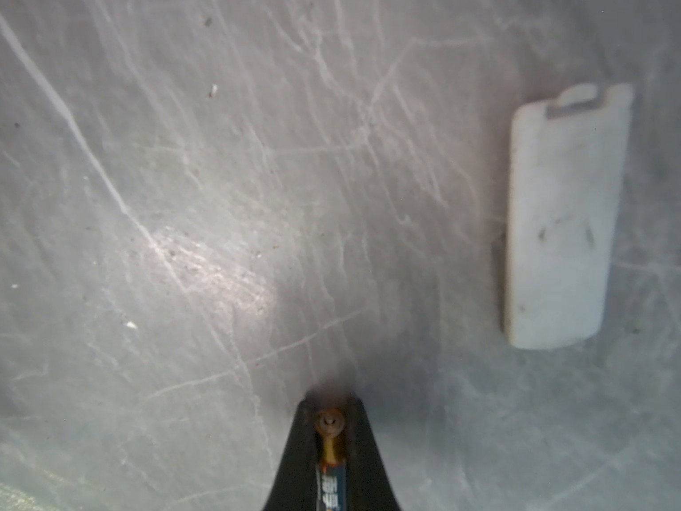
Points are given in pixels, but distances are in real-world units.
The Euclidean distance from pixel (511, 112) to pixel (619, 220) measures 40 millimetres.
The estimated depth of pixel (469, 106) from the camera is 71 millimetres.
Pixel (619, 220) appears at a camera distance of 78 millimetres.
